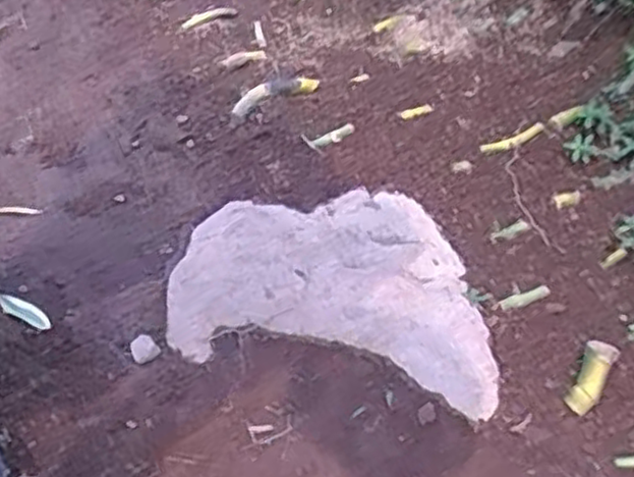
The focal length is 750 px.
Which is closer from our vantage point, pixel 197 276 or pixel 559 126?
pixel 197 276

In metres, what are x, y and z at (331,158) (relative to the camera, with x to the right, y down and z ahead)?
(0.021, -0.121, 1.149)

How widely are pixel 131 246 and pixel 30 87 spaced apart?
51.6 centimetres

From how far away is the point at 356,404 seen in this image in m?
0.865

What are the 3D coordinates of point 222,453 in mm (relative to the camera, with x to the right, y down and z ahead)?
(-99, 223, 779)

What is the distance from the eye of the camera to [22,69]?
56.62 inches

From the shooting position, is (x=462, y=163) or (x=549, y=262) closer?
(x=549, y=262)

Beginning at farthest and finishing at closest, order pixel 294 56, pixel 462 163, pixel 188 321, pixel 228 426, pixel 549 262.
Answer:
pixel 294 56 → pixel 462 163 → pixel 549 262 → pixel 188 321 → pixel 228 426

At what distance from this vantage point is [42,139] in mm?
1283

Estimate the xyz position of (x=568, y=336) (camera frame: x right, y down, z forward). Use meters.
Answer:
(0.314, 0.124, 0.971)

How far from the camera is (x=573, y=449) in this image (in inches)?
33.73

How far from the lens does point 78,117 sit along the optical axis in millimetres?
1329

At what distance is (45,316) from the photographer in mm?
918

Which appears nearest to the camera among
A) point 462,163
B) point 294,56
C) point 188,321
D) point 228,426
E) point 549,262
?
point 228,426

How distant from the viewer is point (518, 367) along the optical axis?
36.01 inches

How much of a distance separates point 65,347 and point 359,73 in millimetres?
683

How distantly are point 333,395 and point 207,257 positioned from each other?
0.235 m

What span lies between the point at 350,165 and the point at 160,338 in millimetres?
403

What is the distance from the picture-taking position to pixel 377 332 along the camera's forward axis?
917 millimetres

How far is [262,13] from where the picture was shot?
1.429 meters

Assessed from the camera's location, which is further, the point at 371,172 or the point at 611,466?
the point at 371,172

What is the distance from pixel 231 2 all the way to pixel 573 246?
0.792 metres

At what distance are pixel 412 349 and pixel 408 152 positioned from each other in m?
0.381
